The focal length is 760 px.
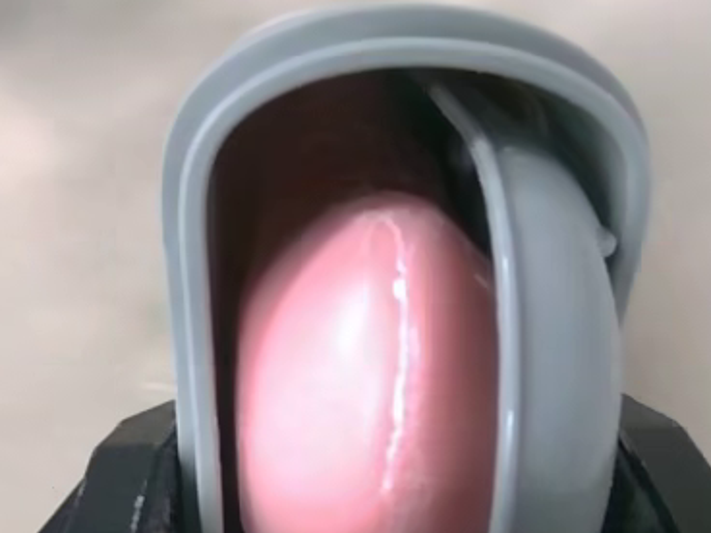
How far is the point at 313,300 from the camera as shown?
0.065 m

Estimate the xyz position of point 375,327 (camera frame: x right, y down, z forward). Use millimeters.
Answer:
(2, 5, 61)

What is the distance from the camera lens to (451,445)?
6.1 centimetres

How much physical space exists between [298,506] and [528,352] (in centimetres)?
2.2

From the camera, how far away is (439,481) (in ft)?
0.199

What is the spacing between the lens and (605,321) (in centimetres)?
6.3

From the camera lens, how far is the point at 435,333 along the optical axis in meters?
0.061

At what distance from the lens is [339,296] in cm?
6.3

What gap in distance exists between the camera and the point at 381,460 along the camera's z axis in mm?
59

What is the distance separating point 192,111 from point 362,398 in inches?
1.14

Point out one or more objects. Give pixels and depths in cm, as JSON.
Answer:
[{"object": "pink soap bar", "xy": [350, 450], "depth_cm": 6.0}, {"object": "grey lid", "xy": [551, 373], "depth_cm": 6.0}]

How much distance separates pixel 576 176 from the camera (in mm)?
75

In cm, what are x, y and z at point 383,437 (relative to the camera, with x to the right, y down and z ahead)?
(0.2, 1.3, 5.9)
